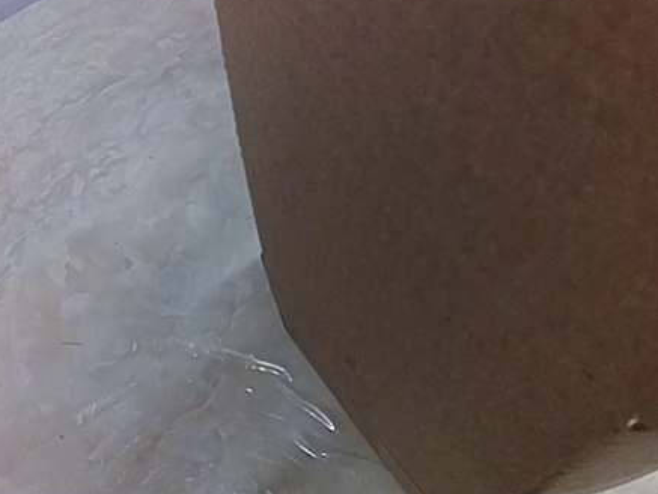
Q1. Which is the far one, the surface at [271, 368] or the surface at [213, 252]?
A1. surface at [213, 252]

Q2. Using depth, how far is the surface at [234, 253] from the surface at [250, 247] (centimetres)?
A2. 0.9

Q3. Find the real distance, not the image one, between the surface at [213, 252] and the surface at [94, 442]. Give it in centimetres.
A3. 10.6

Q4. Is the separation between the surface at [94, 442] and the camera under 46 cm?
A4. Yes.

